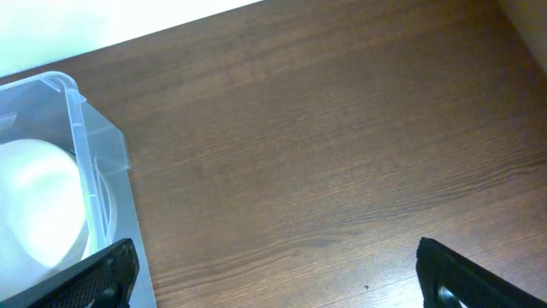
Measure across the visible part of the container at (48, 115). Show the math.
Actual size ≈ 26.1 cm
Edge pixels: (18, 81), (145, 258)
Size in the image = √((145 − 18)² + (258 − 81)²) = 218 px
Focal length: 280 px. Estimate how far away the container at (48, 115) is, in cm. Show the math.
Distance from the camera = focal length × actual size / size in the image = 280 × 26.1 / 218 = 33.5 cm
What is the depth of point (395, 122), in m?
0.428
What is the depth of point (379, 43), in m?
0.464
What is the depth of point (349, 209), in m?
0.398
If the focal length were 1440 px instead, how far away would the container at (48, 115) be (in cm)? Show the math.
Distance from the camera = focal length × actual size / size in the image = 1440 × 26.1 / 218 = 172.4 cm
